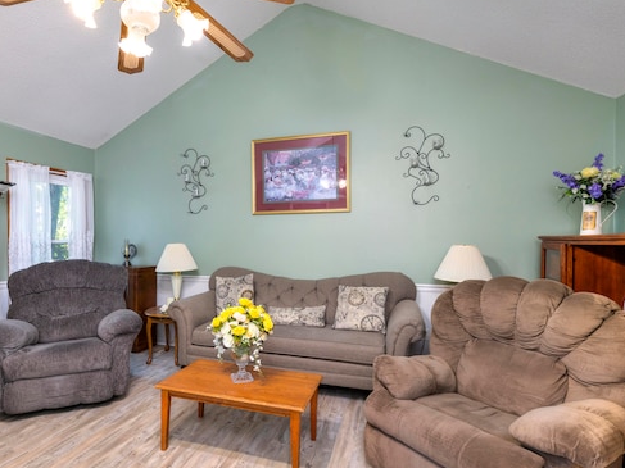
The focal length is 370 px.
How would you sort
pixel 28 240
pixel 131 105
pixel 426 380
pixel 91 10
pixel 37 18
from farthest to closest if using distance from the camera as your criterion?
pixel 131 105 > pixel 28 240 > pixel 37 18 > pixel 426 380 > pixel 91 10

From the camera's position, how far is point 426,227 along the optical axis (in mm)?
3571

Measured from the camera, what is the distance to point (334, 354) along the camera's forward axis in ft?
9.43

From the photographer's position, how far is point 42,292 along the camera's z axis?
289 cm

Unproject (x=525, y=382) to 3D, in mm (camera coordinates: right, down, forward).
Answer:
(1042, 742, 1917)

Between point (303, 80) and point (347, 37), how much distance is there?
1.83ft

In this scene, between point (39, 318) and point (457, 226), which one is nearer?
point (39, 318)

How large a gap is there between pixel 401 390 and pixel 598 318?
0.94m

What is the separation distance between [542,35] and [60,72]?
12.7ft

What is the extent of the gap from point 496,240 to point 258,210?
2.27 m

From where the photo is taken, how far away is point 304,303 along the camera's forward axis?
353 cm

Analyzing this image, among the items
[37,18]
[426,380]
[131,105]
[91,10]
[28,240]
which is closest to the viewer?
[91,10]

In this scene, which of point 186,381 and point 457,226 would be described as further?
point 457,226

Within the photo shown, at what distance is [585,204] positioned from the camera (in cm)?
283

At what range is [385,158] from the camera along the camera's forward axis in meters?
3.66

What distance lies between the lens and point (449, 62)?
3550 mm

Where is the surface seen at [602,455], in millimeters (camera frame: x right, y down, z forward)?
(974, 757, 1330)

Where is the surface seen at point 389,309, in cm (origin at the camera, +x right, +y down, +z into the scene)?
(66, 67, 329)

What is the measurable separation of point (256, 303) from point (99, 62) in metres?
2.68

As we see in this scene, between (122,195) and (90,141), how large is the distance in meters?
0.73

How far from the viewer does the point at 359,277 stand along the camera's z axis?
11.6ft

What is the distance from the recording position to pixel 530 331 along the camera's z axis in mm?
2007
